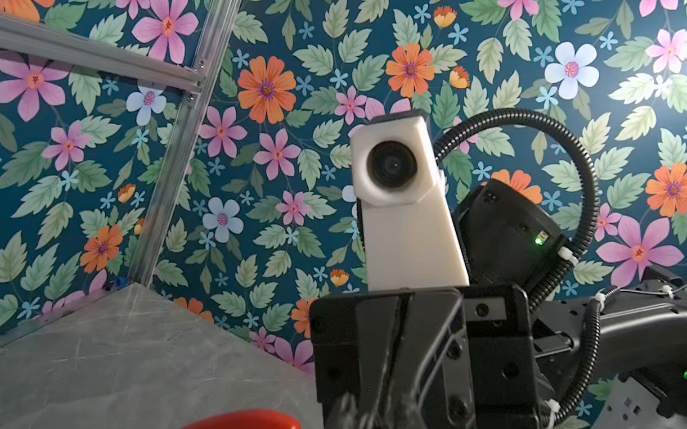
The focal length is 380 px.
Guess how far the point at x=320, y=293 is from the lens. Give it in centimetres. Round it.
The camera is 79 centimetres from the point at x=320, y=293.
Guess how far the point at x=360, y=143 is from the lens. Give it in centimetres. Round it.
The camera is 16 centimetres from the point at x=360, y=143.
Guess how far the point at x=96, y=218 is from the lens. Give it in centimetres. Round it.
The camera is 69 centimetres from the point at x=96, y=218.
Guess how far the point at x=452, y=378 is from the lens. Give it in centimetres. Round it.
The camera is 15 centimetres from the point at x=452, y=378.
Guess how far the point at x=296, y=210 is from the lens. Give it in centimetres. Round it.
The camera is 77 centimetres from the point at x=296, y=210.
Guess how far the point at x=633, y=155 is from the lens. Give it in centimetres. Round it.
The camera is 62 centimetres from the point at x=633, y=155.
